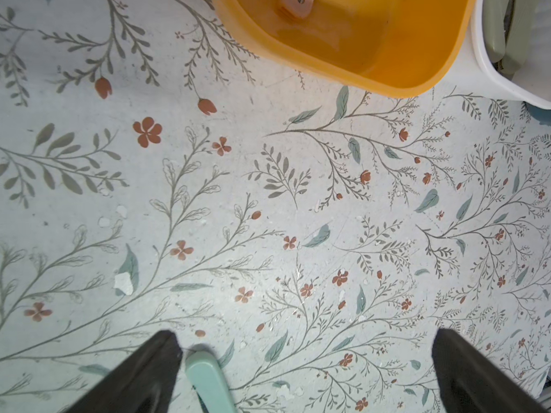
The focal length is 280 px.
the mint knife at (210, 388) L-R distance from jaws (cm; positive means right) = -8.5
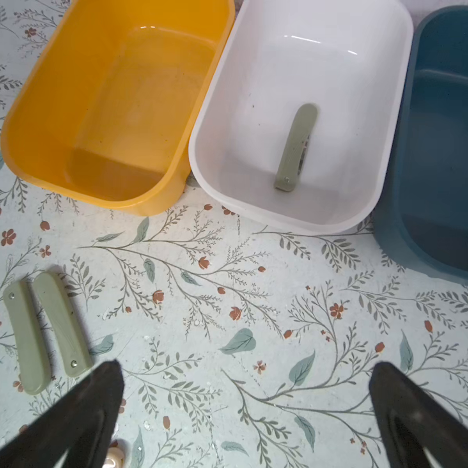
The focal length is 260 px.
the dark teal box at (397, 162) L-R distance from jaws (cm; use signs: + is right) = +12.2
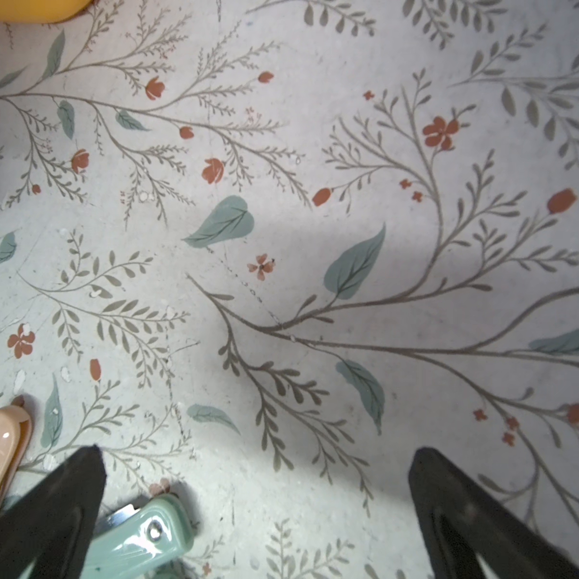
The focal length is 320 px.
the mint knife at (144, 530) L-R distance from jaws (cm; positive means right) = -4.7
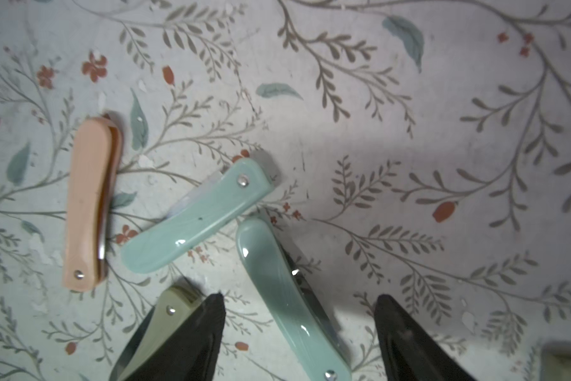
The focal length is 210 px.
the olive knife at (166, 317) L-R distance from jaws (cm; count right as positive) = -7.8
